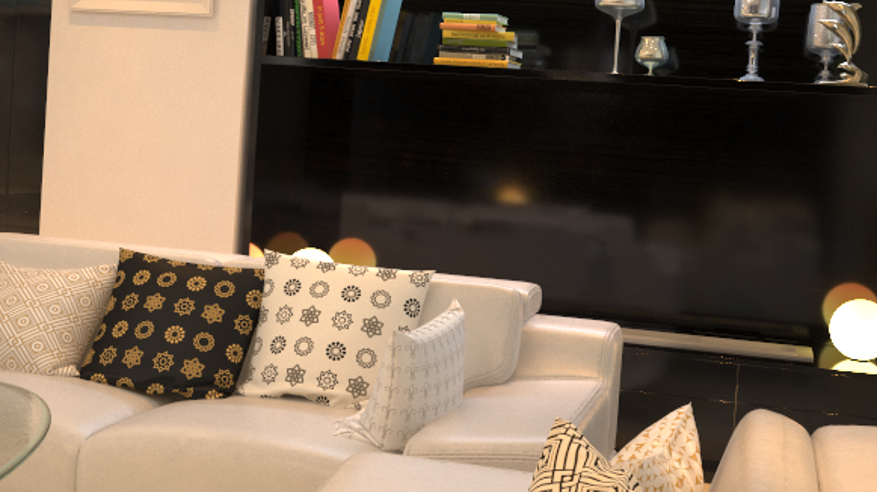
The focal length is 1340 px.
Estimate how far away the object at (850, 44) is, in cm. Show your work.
Edge pixels: (839, 0), (847, 84)
True span ≈ 29.1 cm
Span in the image = sqrt((847 - 839)^2 + (84 - 0)^2) = 84 px
Depth = focal length * true span / span in the image = 1340 * 29.1 / 84 = 464.2 cm
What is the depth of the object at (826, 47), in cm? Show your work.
Edge pixels: (827, 1), (818, 83)
True span ≈ 30.0 cm
Span in the image = sqrt((827 - 818)^2 + (83 - 1)^2) = 82 px
Depth = focal length * true span / span in the image = 1340 * 30.0 / 82 = 490.2 cm
